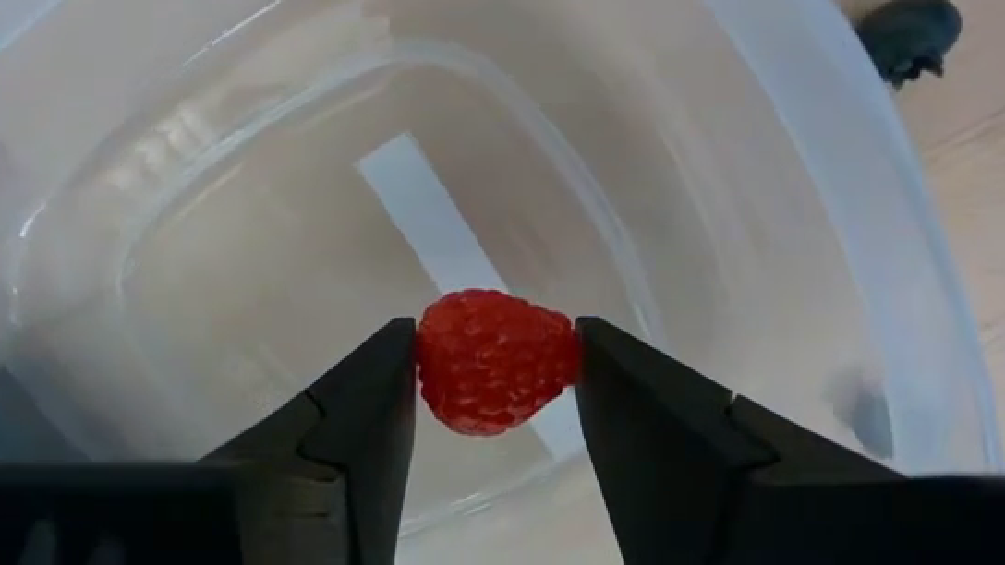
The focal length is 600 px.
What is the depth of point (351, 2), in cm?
11.3
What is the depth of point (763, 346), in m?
0.14
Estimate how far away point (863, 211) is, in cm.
13.1
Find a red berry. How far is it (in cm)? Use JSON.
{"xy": [496, 359], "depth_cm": 9.6}
